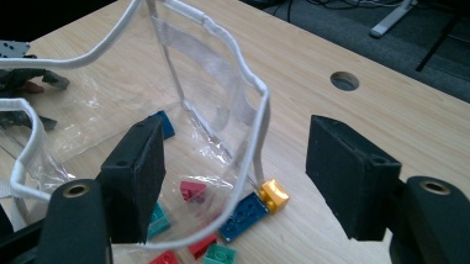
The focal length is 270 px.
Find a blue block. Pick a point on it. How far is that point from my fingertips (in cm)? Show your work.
Where the fingertips would meet: pixel (234, 131), depth ≈ 11.2 cm
Blue block: pixel (251, 211), depth ≈ 32.8 cm
Ahead = object depth - fingertip depth = 32.8 - 11.2 = 21.6 cm
Right of the fingertips ≈ 3.8 cm
Down from the fingertips ≈ 11.1 cm
Distance = √(ahead² + right² + down²) = √(21.6² + 3.8² + 11.1²) = 24.6 cm
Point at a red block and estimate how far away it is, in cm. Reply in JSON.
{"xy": [197, 252], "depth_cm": 28.8}
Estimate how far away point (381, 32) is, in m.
1.557
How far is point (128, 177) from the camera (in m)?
0.068
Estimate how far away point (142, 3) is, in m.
0.273
